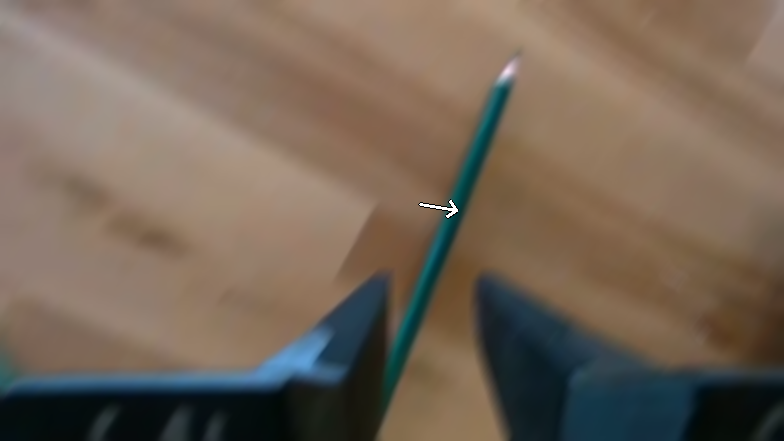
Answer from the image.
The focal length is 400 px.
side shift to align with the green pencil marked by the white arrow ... 0.5 inches right
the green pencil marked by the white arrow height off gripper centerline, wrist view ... 0.1 inches up
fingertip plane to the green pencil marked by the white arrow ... 2.3 inches
